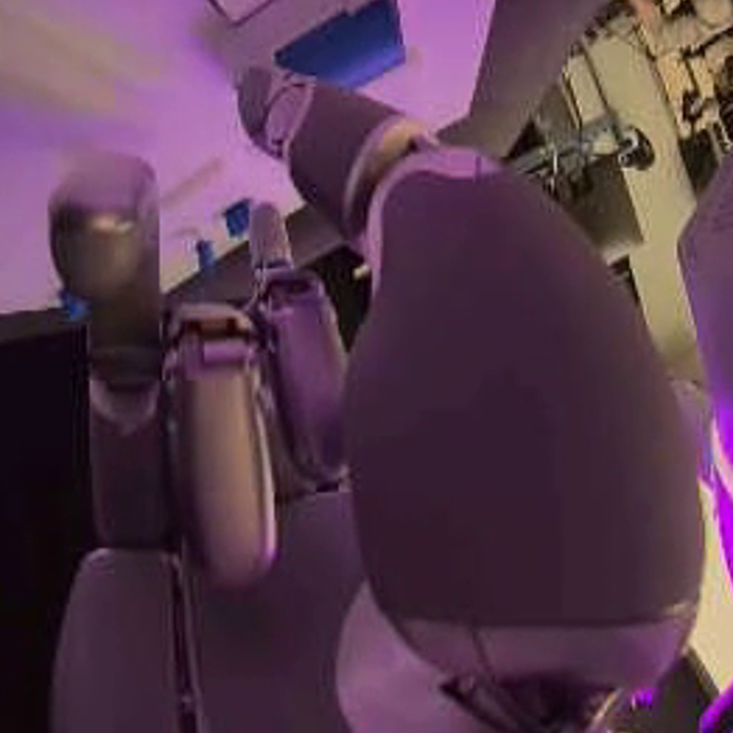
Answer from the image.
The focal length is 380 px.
### Point (200,40) from point (502,9), distance (meters)? Roughly is fine.
0.18 metres

### I'd like the distance from the camera to point (169,146). [meters] Roughly is fine.
0.16 metres

### Of point (183,155) and point (194,242), which has the smaller depth?
point (183,155)

### Is point (275,46) more distant from the camera than 0.05 metres?
yes

### Now find how far point (194,242) is from point (283,29). [meters] Roughly is fine.
0.22 metres

### Give me the range from the camera to point (200,40). [meters] Roughly is fine.
0.11 metres

